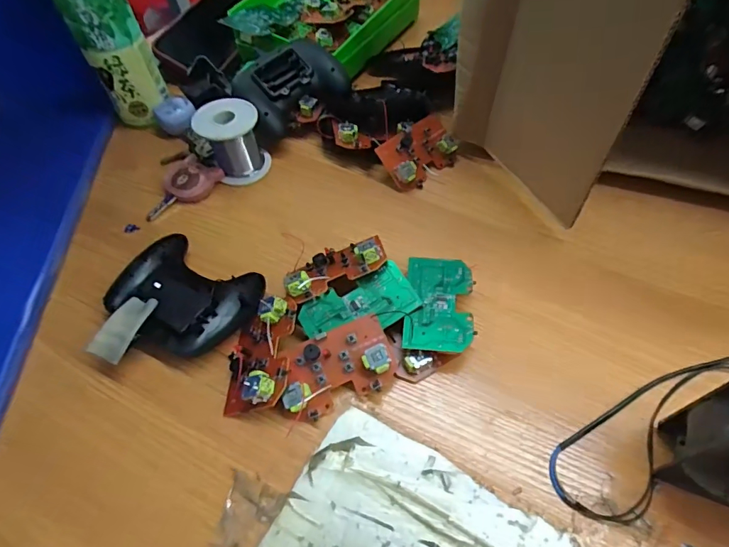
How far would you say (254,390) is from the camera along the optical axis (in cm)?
32.8

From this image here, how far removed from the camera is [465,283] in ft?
1.233

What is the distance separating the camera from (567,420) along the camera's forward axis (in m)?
0.322

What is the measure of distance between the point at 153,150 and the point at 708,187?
0.609m

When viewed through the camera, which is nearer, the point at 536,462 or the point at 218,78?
the point at 536,462

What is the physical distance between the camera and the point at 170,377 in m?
0.364

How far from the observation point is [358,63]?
23.03 inches

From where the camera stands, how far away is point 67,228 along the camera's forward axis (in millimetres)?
448

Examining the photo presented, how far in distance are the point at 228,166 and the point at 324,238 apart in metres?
0.150

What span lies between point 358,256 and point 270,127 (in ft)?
0.688

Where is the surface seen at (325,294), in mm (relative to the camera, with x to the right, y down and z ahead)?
(-31, 17, 370)

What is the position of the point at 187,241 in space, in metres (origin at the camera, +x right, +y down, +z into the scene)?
(-0.164, -0.029, 0.432)

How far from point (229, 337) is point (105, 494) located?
0.130m

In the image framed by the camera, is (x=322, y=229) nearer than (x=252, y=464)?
No

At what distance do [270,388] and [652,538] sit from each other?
0.903 ft

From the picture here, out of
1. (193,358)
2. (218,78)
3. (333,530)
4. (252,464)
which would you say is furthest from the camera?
(218,78)

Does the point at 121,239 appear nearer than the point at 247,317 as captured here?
No

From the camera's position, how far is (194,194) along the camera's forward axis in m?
0.478

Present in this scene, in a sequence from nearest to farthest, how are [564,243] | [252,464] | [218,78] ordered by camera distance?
1. [252,464]
2. [564,243]
3. [218,78]

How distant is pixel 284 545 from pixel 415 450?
10.2cm

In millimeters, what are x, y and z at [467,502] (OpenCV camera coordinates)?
(70, 154, 295)

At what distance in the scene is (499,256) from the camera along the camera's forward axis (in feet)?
1.375

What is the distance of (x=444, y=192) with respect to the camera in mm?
470
